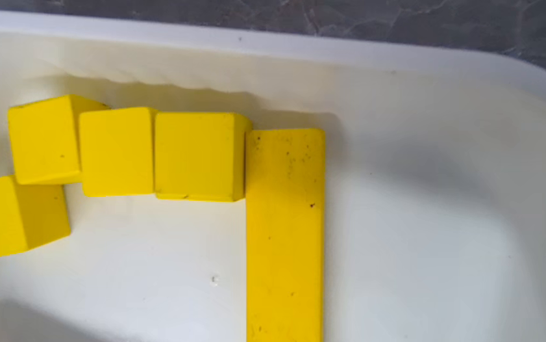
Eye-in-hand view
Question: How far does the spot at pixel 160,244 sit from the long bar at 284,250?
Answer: 60 mm or so.

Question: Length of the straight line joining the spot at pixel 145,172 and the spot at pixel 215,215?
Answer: That's roughly 39 mm.

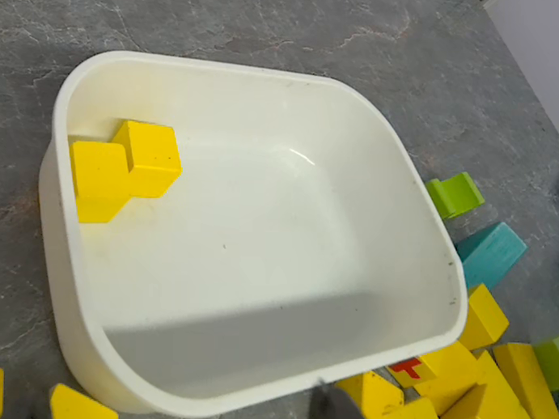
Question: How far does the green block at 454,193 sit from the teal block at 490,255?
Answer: 56 mm or so.

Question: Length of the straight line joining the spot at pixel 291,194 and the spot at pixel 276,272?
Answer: That's roughly 62 mm.

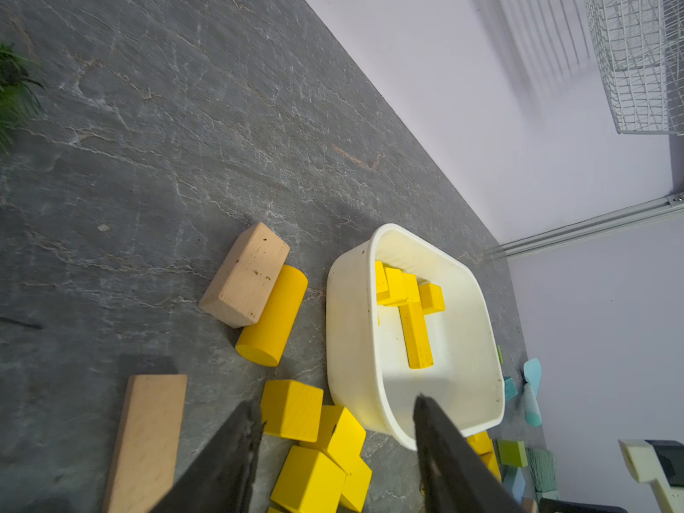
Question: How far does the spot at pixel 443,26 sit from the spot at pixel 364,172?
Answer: 259 mm or so.

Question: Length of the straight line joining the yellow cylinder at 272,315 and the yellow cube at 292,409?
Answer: That's roughly 55 mm.

